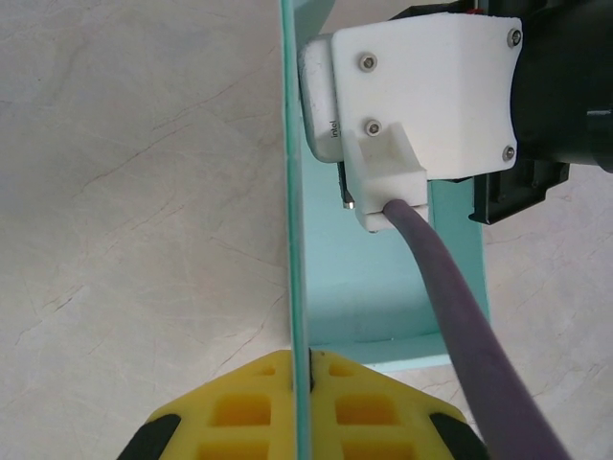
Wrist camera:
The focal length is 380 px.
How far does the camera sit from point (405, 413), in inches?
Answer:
Its depth is about 2.4 inches.
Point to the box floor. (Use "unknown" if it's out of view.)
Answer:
(378, 278)
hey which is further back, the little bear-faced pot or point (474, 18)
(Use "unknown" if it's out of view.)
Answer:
unknown
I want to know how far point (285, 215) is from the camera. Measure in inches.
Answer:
9.0 inches, roughly.
